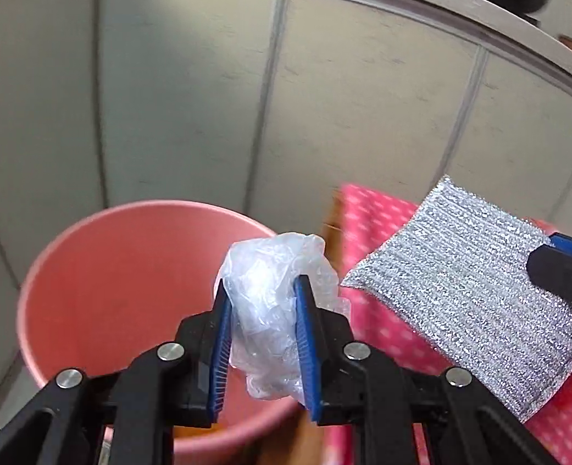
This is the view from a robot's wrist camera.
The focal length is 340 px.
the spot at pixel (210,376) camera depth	79 mm
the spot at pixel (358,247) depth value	283 mm
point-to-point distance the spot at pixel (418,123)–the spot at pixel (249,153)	356 mm
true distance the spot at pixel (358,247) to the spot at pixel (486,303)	156 mm
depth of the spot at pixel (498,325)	121 mm
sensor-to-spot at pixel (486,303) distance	131 mm
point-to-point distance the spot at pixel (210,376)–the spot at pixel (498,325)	117 mm
